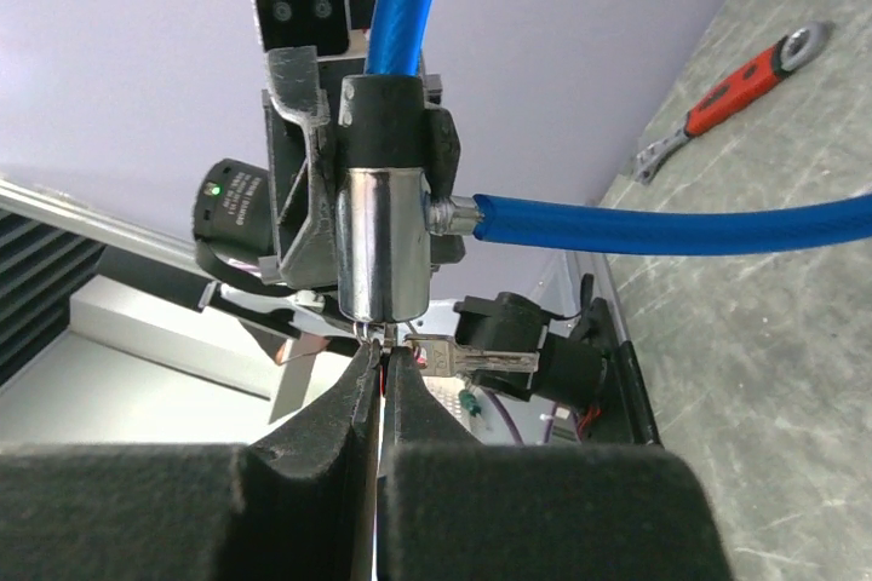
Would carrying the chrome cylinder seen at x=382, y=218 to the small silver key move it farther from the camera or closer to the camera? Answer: farther
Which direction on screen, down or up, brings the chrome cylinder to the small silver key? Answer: down
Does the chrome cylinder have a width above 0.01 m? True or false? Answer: true
